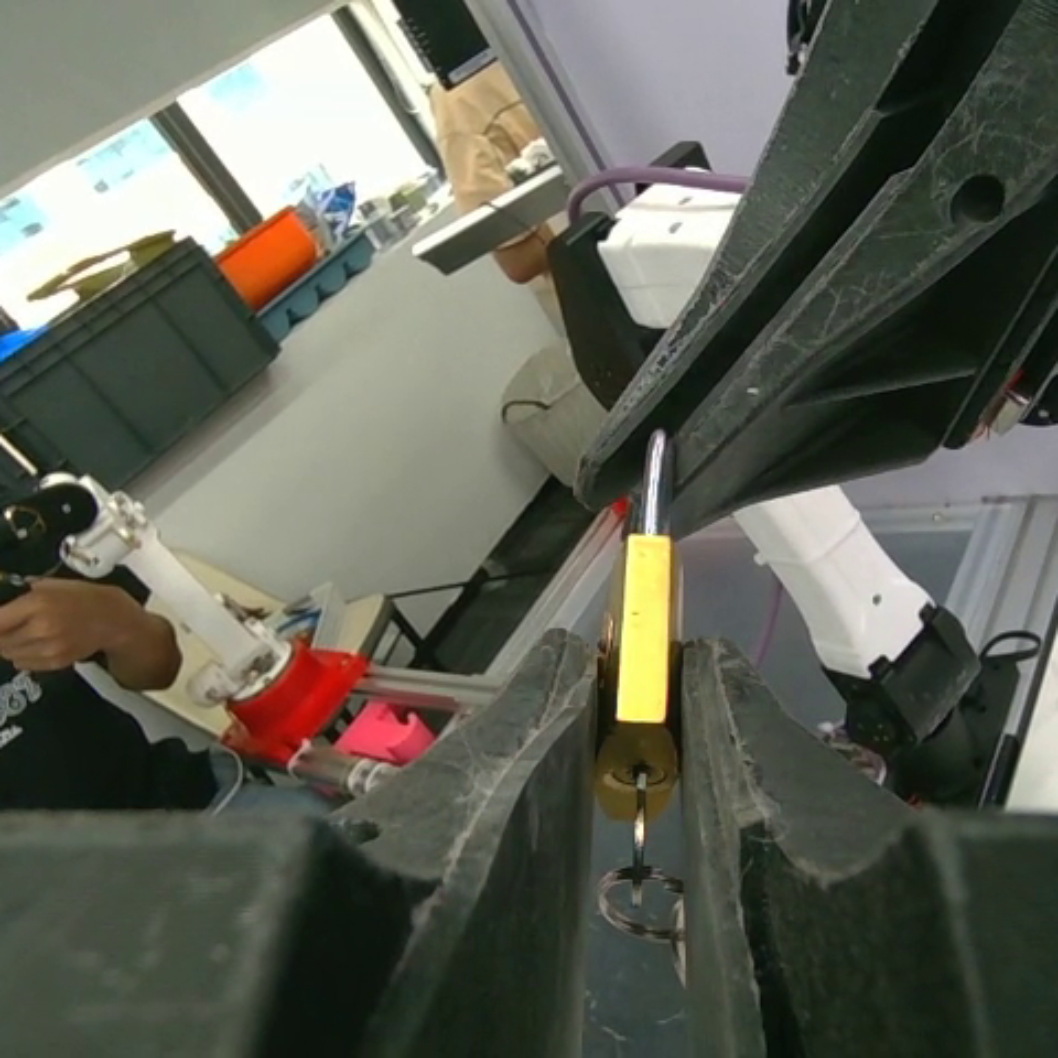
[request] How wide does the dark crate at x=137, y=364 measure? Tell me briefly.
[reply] The estimated width of the dark crate at x=137, y=364 is 0.32 m.
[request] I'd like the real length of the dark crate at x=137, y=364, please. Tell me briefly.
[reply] Tip to tip, the dark crate at x=137, y=364 measures about 0.57 m.
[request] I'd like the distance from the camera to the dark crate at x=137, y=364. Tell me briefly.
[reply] From where the picture was taken, the dark crate at x=137, y=364 is about 2.01 m away.
